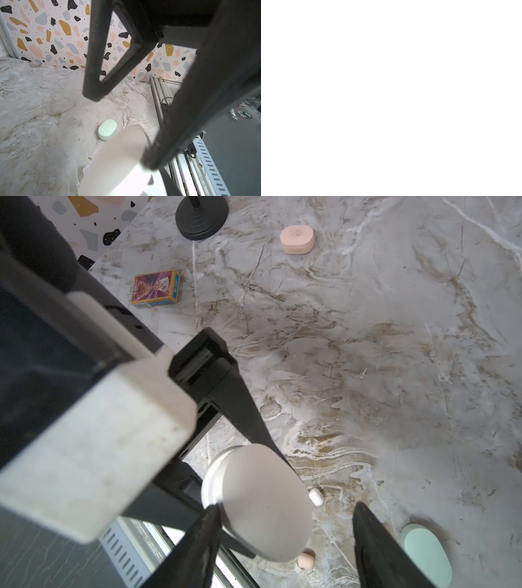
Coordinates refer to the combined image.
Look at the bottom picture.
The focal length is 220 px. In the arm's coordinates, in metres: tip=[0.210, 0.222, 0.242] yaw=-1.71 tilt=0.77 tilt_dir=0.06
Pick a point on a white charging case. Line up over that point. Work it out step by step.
White charging case: pixel (263, 501)
Going straight down, the gripper lands at: (294, 503)
Gap right in the picture: about -0.013 m
Gap up in the picture: about 0.002 m
Picture right, in the arm's axes = (cos(yaw), sin(yaw)) = (cos(-1.71), sin(-1.71)) = (-0.139, -0.990)
Picture up, in the arm's axes = (-sin(yaw), cos(yaw)) = (0.990, -0.139)
Move = gap right * picture right + gap up * picture up = -0.013 * (-0.139, -0.990) + 0.002 * (0.990, -0.139) = (0.004, 0.013) m
New position = tip + move = (0.210, 0.222) + (0.004, 0.013) = (0.214, 0.235) m
Distance to move = sqrt(0.004^2 + 0.013^2) = 0.014 m
Already lined up (within 0.02 m)? 0.014 < 0.02, so yes
